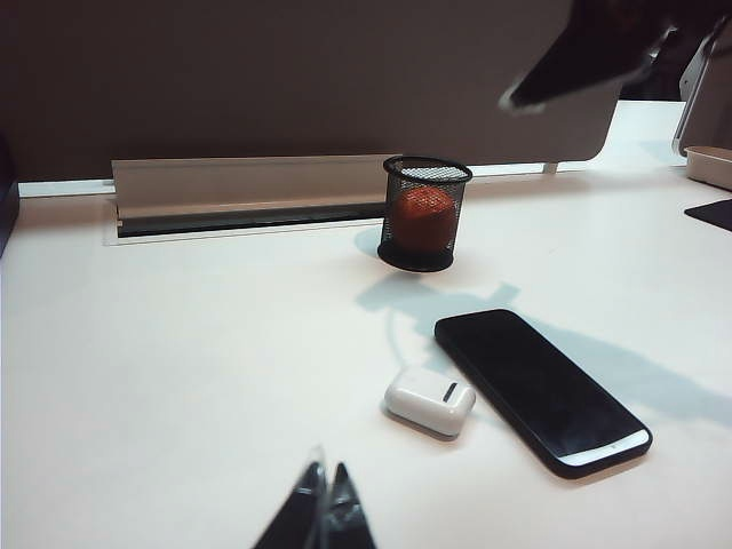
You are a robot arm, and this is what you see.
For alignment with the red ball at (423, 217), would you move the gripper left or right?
right

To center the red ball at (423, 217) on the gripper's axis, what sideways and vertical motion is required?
right by 5.3 centimetres; down by 12.0 centimetres

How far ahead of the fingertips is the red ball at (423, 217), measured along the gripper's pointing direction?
41.6 centimetres

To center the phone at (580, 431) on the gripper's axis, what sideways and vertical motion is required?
right by 13.6 centimetres; down by 16.6 centimetres

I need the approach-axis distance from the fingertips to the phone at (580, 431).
17.6 centimetres

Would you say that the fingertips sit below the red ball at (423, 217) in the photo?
yes

